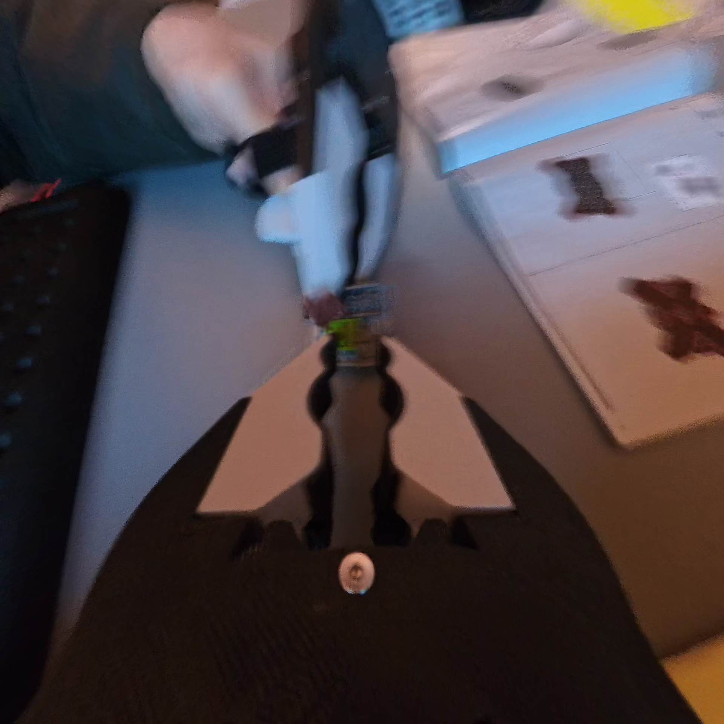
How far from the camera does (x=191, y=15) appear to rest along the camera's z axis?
17.1cm

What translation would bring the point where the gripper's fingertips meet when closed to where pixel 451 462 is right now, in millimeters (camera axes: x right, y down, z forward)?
(23, 37, -80)

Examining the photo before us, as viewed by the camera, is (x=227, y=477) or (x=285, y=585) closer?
(x=285, y=585)

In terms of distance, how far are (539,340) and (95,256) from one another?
0.927ft

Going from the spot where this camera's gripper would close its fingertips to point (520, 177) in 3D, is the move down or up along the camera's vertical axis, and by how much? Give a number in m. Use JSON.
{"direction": "up", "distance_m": 0.107}

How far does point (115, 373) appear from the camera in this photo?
18.5 centimetres

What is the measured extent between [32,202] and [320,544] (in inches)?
12.82

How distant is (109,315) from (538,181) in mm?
294

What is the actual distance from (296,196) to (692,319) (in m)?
0.203

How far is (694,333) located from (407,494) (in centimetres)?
17.8

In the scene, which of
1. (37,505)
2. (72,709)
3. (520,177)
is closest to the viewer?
(72,709)

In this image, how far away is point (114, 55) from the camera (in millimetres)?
185

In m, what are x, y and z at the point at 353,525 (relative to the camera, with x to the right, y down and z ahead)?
(-0.004, 0.074, 0.137)

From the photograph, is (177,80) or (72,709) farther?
(177,80)

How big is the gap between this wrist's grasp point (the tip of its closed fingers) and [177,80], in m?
0.176

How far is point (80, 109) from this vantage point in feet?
0.691

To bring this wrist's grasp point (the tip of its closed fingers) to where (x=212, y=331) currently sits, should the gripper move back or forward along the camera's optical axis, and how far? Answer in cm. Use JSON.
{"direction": "forward", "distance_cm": 3.5}

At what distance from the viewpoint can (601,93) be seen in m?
0.207

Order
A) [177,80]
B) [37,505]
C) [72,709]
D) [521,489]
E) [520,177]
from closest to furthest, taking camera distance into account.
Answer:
[72,709]
[521,489]
[37,505]
[177,80]
[520,177]

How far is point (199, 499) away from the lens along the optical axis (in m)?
0.066

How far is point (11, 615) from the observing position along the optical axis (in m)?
0.127

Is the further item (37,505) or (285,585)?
(37,505)

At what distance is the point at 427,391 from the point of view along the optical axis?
97mm

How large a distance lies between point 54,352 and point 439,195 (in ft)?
0.834

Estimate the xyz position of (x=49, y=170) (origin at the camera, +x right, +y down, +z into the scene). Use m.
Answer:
(-0.265, -0.162, 0.257)

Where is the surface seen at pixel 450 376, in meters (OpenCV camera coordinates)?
(0.046, 0.008, 0.158)

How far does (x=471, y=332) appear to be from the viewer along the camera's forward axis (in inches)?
6.54
